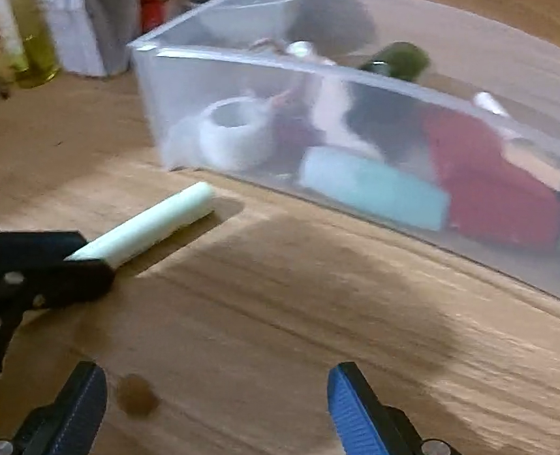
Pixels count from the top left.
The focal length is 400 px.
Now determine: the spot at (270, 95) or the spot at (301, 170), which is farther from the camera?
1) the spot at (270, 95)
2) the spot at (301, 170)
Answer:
2
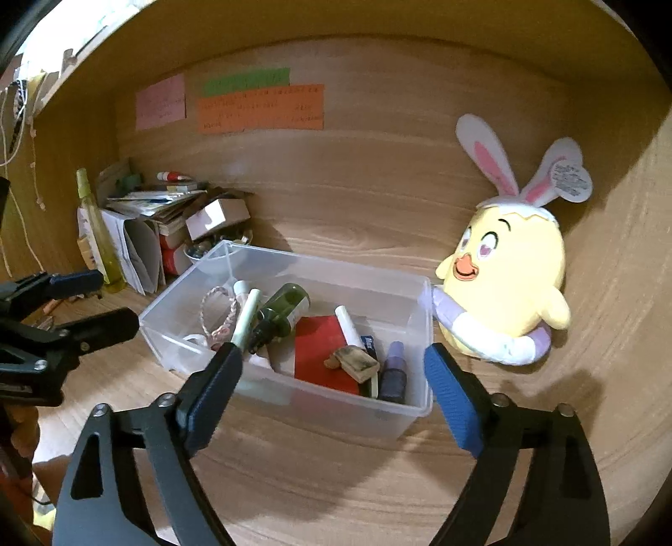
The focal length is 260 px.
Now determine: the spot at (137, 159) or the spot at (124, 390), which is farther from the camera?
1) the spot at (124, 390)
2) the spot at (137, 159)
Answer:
2
